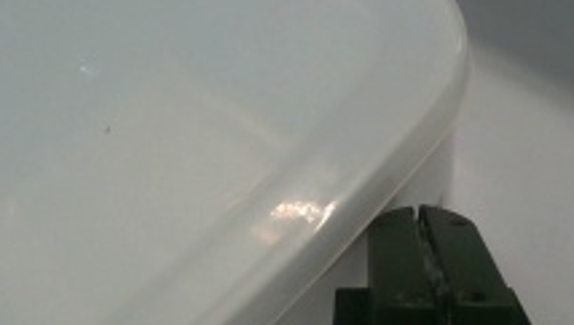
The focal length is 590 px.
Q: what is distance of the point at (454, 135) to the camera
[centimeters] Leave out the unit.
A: 16.8
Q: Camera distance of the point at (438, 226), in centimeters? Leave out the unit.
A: 9.7
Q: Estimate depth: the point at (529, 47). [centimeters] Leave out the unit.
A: 18.1
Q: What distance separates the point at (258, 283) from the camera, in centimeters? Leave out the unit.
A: 8.7
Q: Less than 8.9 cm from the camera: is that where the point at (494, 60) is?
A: No.
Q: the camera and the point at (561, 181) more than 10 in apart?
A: No.
